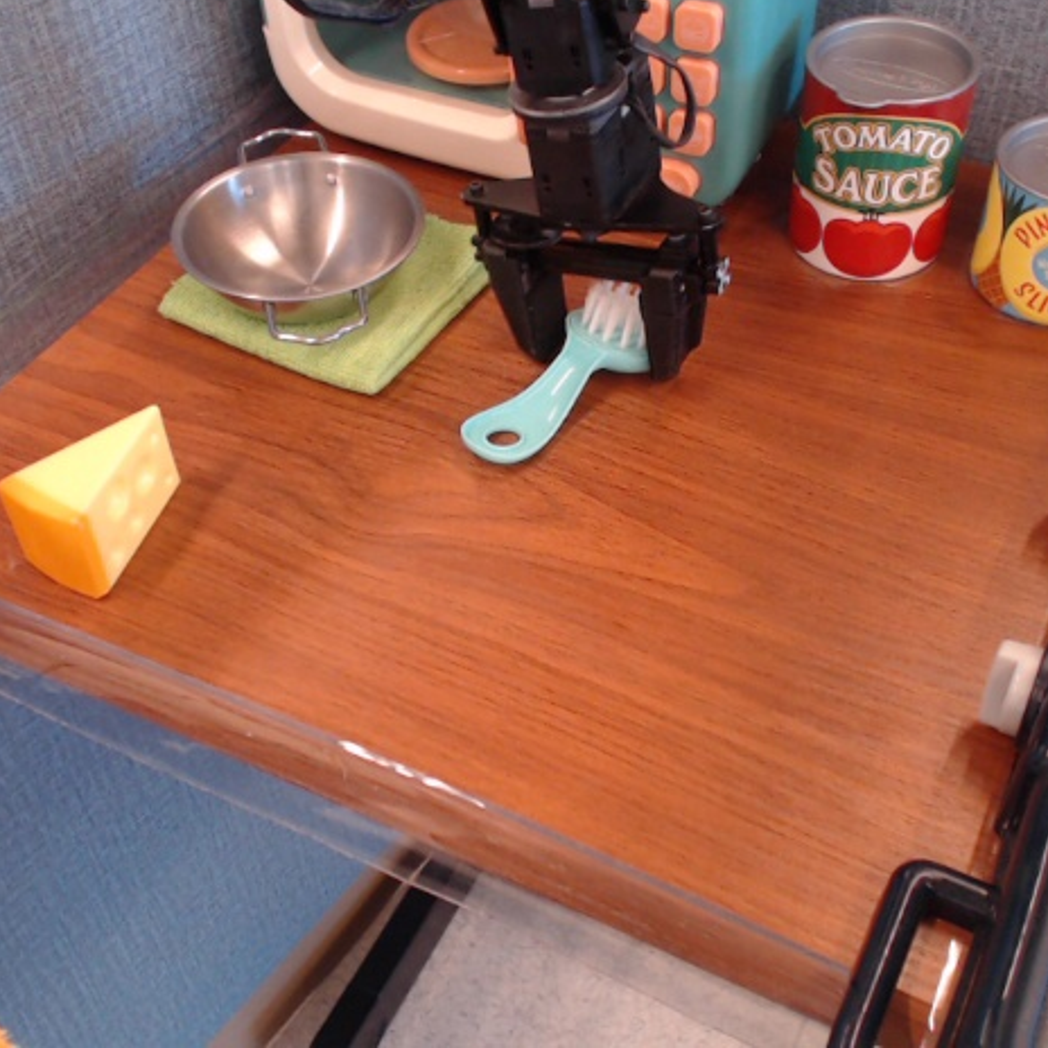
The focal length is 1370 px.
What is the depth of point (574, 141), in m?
0.458
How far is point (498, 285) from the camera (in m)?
0.516
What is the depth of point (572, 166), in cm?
46.5
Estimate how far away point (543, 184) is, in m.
0.476
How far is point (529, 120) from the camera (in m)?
0.450
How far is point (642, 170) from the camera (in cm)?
48.9
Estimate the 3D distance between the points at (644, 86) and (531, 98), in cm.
4.7
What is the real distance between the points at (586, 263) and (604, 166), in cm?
4.7
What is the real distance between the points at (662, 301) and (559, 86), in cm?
8.2
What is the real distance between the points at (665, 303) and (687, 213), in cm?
3.2
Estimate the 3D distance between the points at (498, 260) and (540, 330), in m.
0.038
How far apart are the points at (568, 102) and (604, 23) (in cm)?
2.7
